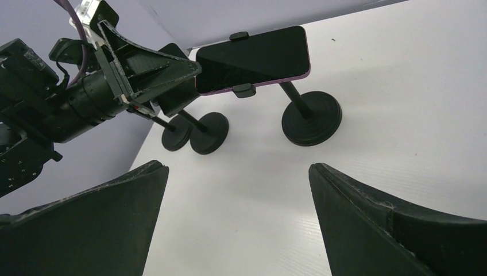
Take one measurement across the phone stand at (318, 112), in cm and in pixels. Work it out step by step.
Real size ≈ 10.9 cm
Endpoints: (283, 114), (341, 111)
Apparent size = sqrt((341 - 283)^2 + (114 - 111)^2) = 58 px
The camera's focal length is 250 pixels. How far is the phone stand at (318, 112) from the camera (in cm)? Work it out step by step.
Distance from the camera = focal length * real size / apparent size = 250 * 10.9 / 58 = 47.0 cm
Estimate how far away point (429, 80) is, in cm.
37.9
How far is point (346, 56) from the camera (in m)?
0.490
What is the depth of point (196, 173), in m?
0.578
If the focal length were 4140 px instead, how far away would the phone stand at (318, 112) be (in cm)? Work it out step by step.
Distance from the camera = focal length * real size / apparent size = 4140 * 10.9 / 58 = 778.0 cm
